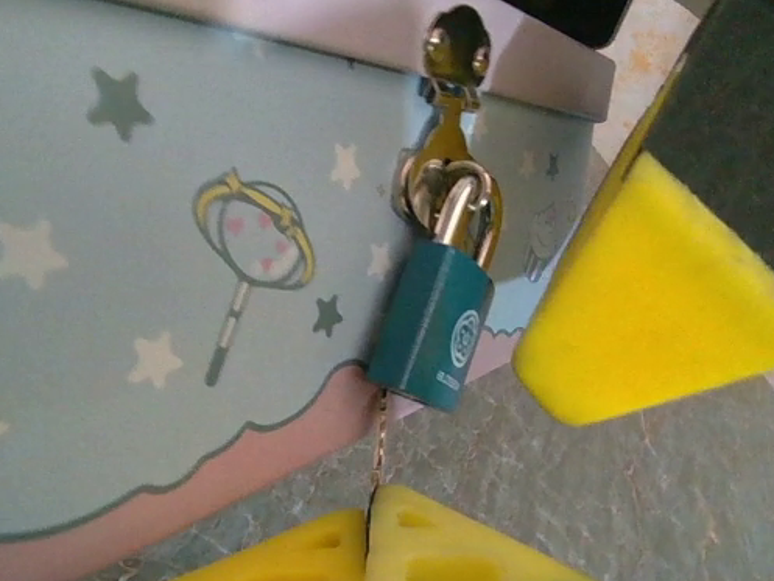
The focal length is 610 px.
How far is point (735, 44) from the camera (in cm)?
8.3
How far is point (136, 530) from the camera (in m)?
0.072
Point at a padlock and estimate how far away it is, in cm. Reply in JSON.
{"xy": [432, 327], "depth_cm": 9.4}
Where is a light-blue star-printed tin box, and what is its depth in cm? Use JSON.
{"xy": [109, 105], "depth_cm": 6.2}
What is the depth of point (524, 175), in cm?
12.4
